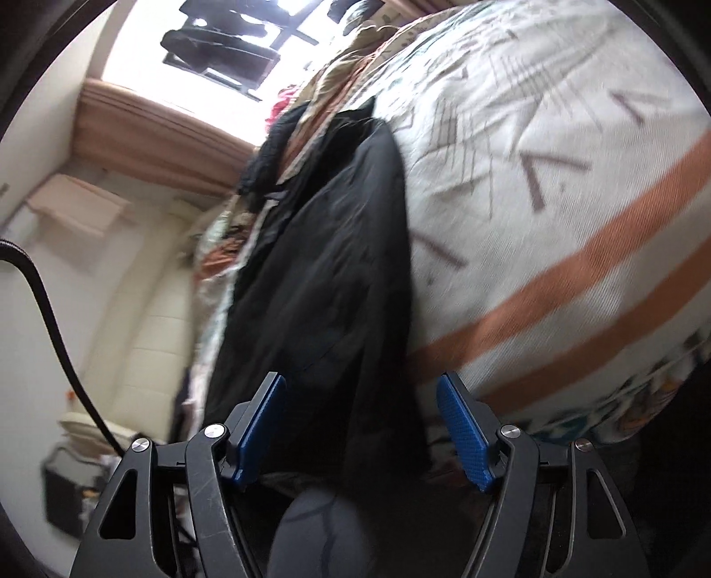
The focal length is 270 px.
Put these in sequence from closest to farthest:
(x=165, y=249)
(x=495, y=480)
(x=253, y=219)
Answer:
(x=495, y=480) < (x=253, y=219) < (x=165, y=249)

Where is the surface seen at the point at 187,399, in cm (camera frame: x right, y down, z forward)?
(-53.2, 29.1, 69.3)

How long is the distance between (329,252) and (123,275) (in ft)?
6.068

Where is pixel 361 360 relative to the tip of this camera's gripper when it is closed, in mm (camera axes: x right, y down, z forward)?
(0, -7, 17)

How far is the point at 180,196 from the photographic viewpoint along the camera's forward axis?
5.632 feet

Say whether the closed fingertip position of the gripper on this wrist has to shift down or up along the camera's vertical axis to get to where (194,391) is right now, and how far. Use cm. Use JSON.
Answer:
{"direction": "down", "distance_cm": 23.2}

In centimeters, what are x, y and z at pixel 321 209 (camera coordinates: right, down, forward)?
(-4.3, -11.0, 29.9)

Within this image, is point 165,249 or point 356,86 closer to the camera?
point 356,86

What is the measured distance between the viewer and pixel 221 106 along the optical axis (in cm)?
176.5

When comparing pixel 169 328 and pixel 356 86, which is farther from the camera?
pixel 169 328

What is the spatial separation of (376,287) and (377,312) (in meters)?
0.015

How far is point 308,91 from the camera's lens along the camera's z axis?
131.6cm

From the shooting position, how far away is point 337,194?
278mm

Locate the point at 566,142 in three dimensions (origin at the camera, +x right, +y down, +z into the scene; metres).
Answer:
(0.111, -0.087, 0.095)

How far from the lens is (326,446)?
0.162m

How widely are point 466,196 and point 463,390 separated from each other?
0.107 m

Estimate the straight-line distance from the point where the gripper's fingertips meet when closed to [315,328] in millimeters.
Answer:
70

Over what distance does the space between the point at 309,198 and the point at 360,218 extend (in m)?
0.230

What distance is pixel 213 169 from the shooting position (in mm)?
1601

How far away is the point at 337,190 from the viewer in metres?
0.283

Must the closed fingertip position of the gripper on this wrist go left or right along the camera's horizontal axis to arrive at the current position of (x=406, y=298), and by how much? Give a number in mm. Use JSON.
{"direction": "right", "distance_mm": 24}

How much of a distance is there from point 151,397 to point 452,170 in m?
1.516

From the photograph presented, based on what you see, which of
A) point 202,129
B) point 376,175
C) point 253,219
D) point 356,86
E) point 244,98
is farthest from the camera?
point 244,98

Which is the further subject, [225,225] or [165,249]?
[165,249]

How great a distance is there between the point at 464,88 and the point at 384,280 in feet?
0.691

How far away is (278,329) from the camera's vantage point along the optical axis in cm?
24.5

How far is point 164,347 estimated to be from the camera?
1.219 metres
